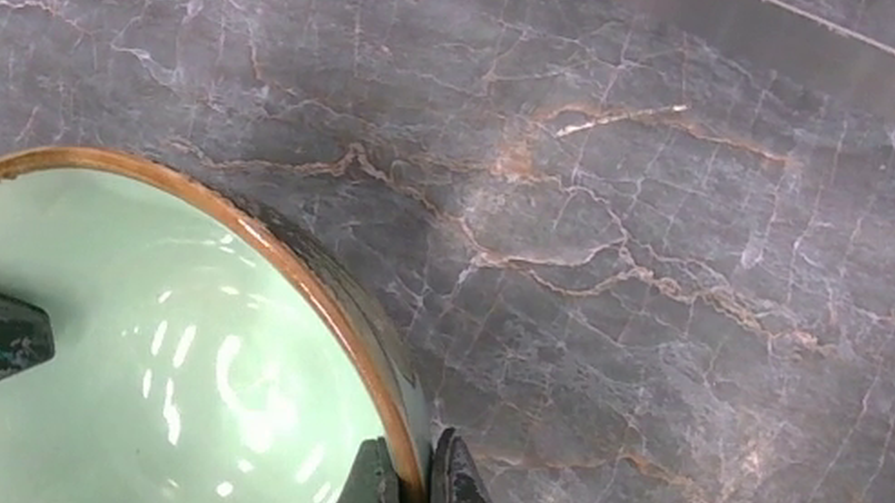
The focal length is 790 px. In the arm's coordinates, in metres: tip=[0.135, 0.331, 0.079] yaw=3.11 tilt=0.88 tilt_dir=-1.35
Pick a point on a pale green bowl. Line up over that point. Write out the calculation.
Pale green bowl: at (140, 465)
Where the gripper would land: (495, 418)
Gap right in the picture ~ -0.074 m
Gap up in the picture ~ -0.008 m
Picture right, in the arm's axes = (cos(yaw), sin(yaw)) = (cos(3.11), sin(3.11)) = (-1.000, 0.032)
Picture up, in the arm's axes = (-sin(yaw), cos(yaw)) = (-0.032, -1.000)
Move = gap right * picture right + gap up * picture up = -0.074 * (-1.000, 0.032) + (-0.008) * (-0.032, -1.000) = (0.074, 0.006) m
Target = tip + move = (0.135, 0.331) + (0.074, 0.006) = (0.209, 0.337) m
Length of the move = sqrt(0.074**2 + 0.006**2) = 0.074 m
Lined up before the move (within 0.02 m)? 0.074 >= 0.02, so no
